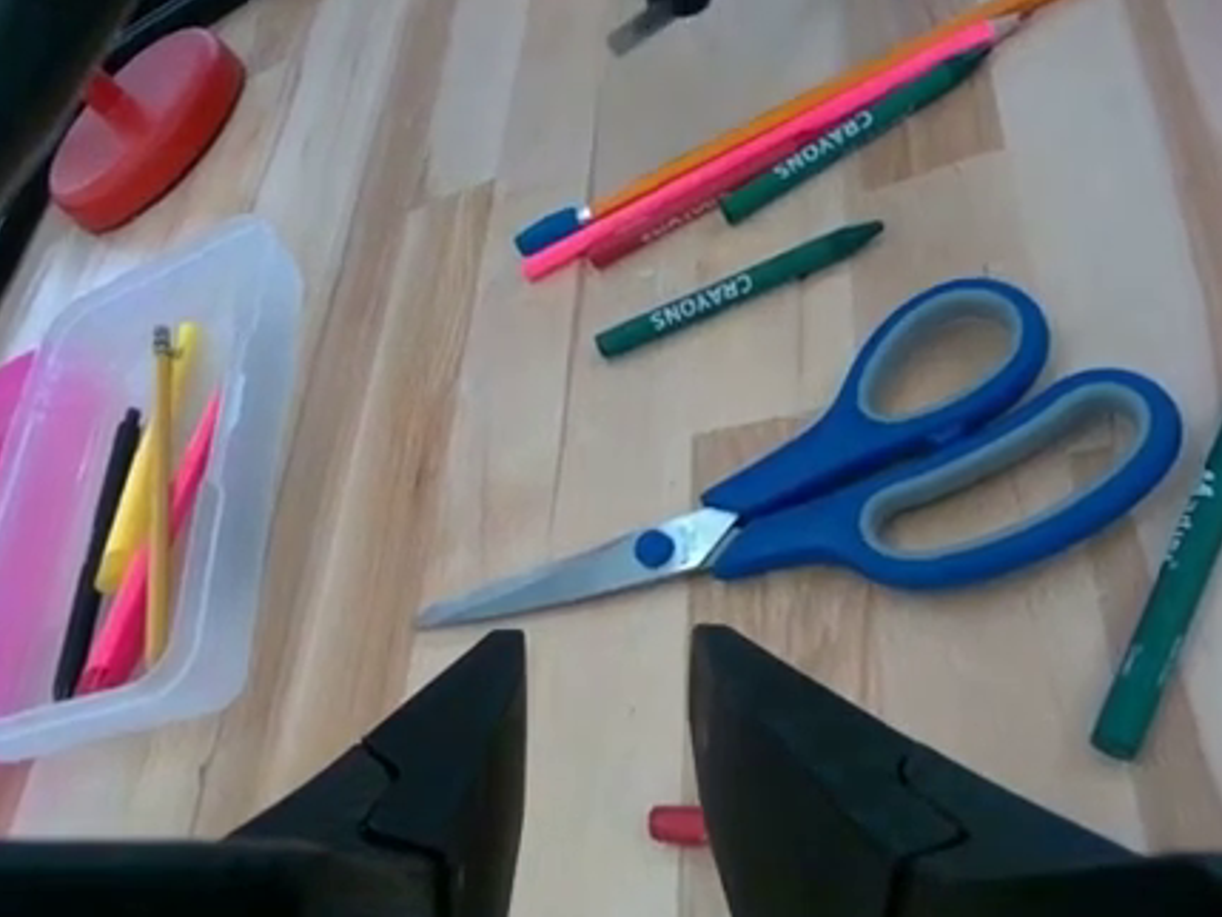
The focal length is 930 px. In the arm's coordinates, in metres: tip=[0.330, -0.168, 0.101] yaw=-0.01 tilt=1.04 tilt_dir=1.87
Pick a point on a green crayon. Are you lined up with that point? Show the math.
Green crayon: pixel (1143, 673)
Where the gripper would land if lowered straight down: (825, 876)
Error right in the image: about 0.067 m
Error up in the image: about 0.028 m
Image right, in the arm's axes = (cos(yaw), sin(yaw)) = (cos(-0.01), sin(-0.01)) = (1.000, -0.010)
Image up, in the arm's axes = (-sin(yaw), cos(yaw)) = (0.010, 1.000)
Move = error right * image right + error up * image up = 0.067 * (1.000, -0.010) + 0.028 * (0.010, 1.000) = (0.067, 0.027) m
New position = tip + move = (0.330, -0.168) + (0.067, 0.027) = (0.397, -0.141) m
Distance to move = sqrt(0.067^2 + 0.027^2) = 0.072 m
Lined up (within 0.02 m)? 0.072 >= 0.02, so no
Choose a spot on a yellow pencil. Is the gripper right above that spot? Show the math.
Yellow pencil: pixel (163, 334)
Where the gripper would land if lowered straight down: (825, 876)
Error right in the image: about -0.248 m
Error up in the image: about 0.261 m
Image right, in the arm's axes = (cos(yaw), sin(yaw)) = (cos(-0.01), sin(-0.01)) = (1.000, -0.010)
Image up, in the arm's axes = (-sin(yaw), cos(yaw)) = (0.010, 1.000)
Move = error right * image right + error up * image up = -0.248 * (1.000, -0.010) + 0.261 * (0.010, 1.000) = (-0.245, 0.263) m
New position = tip + move = (0.330, -0.168) + (-0.245, 0.263) = (0.085, 0.095) m
Distance to move = sqrt((-0.245)^2 + 0.263^2) = 0.359 m
Lined up (within 0.02 m)? 0.359 >= 0.02, so no
